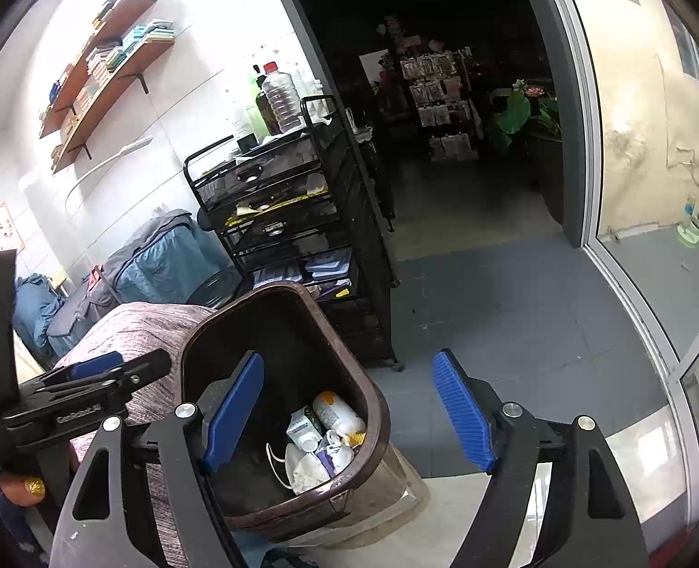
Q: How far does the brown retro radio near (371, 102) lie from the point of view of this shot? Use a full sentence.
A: I don't see any brown retro radio in this image.
Q: Where in the image can you see the bin?
A: (239, 326)
